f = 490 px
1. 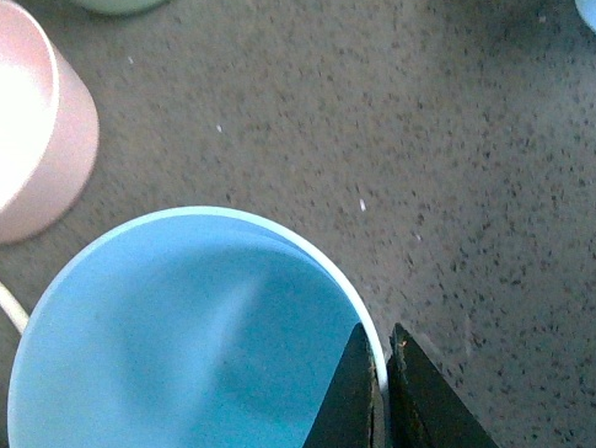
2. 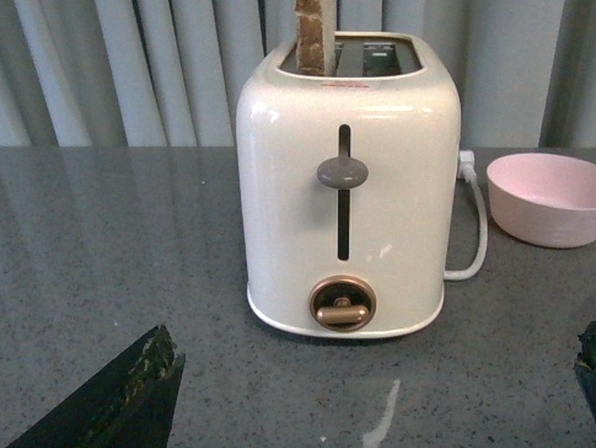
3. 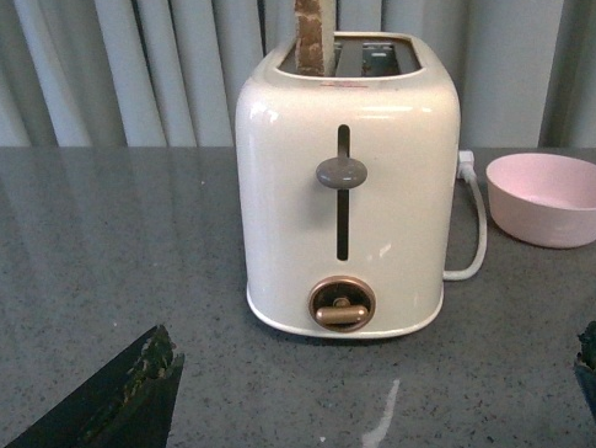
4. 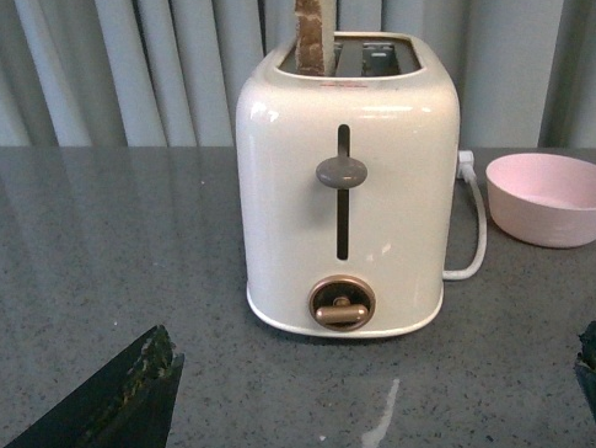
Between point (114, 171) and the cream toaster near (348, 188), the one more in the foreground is the cream toaster near (348, 188).
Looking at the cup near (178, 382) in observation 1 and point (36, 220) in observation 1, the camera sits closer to the cup near (178, 382) in observation 1.
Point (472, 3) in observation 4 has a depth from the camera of 0.570 meters.
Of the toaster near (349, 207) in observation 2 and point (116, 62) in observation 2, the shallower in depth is the toaster near (349, 207) in observation 2.
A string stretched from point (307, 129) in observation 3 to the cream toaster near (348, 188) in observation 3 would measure 0.039 meters.
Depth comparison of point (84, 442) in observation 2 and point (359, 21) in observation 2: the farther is point (359, 21) in observation 2.
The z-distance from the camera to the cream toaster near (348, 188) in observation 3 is 0.231 meters.
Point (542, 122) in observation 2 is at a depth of 0.611 meters.
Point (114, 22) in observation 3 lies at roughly 0.567 meters from the camera.
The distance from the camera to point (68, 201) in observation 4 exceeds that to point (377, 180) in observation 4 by 0.265 meters.
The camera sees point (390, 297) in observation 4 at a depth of 0.285 meters.
